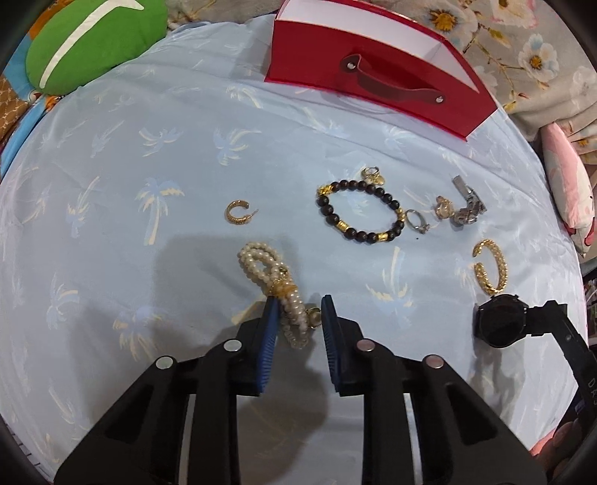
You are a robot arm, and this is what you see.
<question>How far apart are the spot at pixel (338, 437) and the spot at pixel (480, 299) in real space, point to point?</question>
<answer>~16.7 centimetres</answer>
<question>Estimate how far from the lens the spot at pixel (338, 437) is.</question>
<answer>Approximately 10.1 centimetres.</answer>
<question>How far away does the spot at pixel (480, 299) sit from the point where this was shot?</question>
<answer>The camera is 15.7 centimetres from the spot at pixel (480, 299).</answer>
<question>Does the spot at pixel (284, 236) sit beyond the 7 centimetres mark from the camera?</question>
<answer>Yep</answer>
